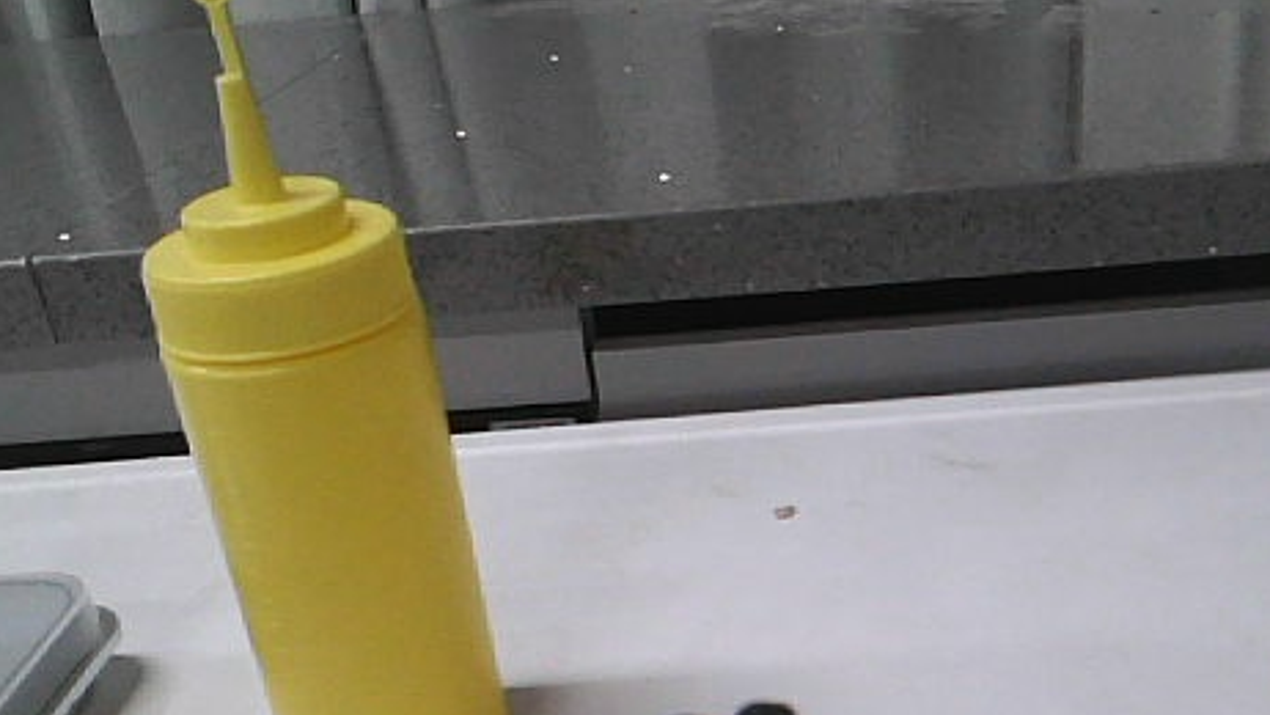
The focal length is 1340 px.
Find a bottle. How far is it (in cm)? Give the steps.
Location: (298, 353)
Opposite edges: (184, 428), (433, 359)
Apparent size = √((433 - 184)² + (428 - 359)²) = 258 px
True size ≈ 6.0 cm
Depth = focal length · true size / apparent size = 1340 · 6.0 / 258 = 31.2 cm
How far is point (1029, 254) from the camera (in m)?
0.545
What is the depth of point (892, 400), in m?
0.591
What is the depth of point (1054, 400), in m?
0.566
